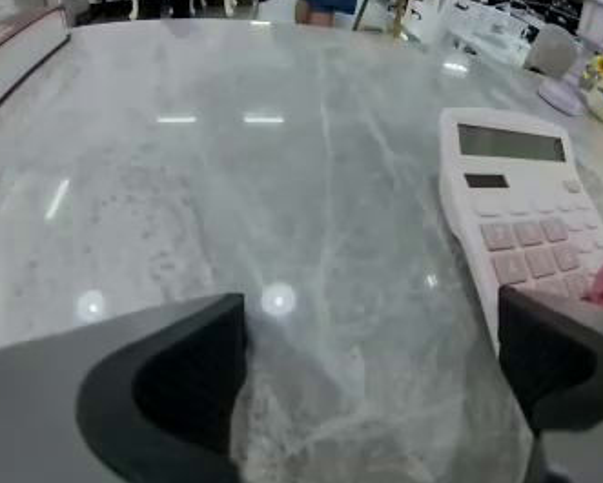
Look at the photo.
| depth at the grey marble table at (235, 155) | 0.164m |
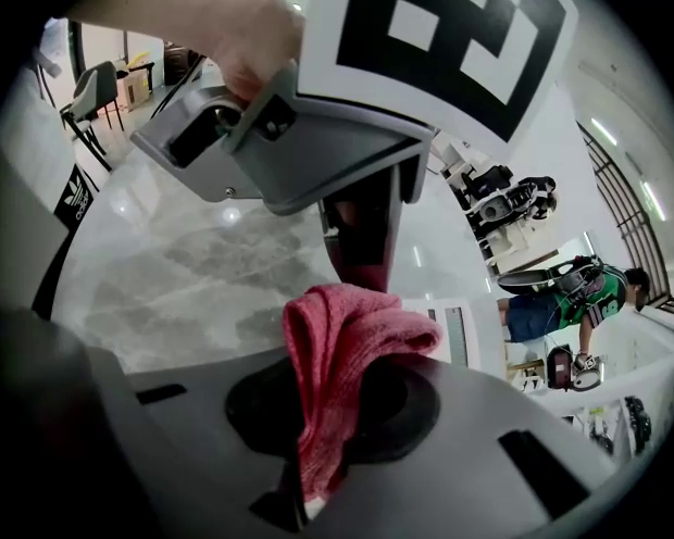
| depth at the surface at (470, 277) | 0.267m |
